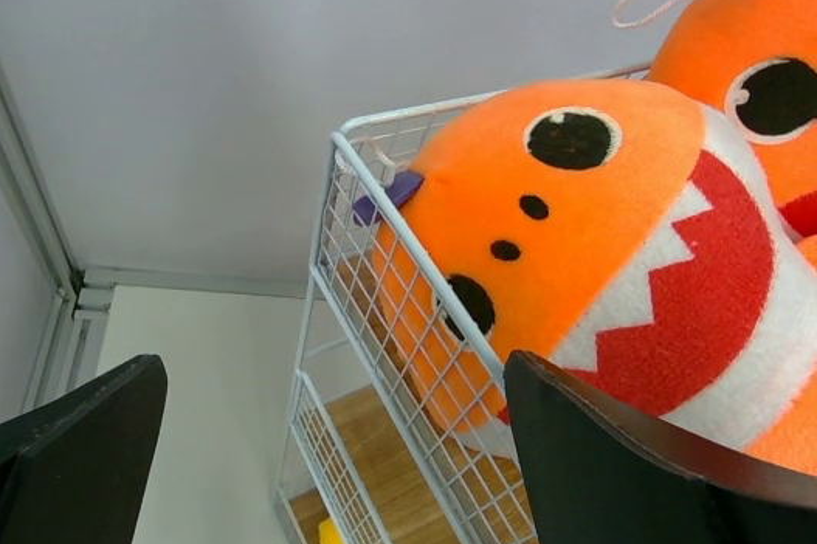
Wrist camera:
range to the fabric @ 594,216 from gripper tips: 8 cm
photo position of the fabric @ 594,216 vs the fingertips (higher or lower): higher
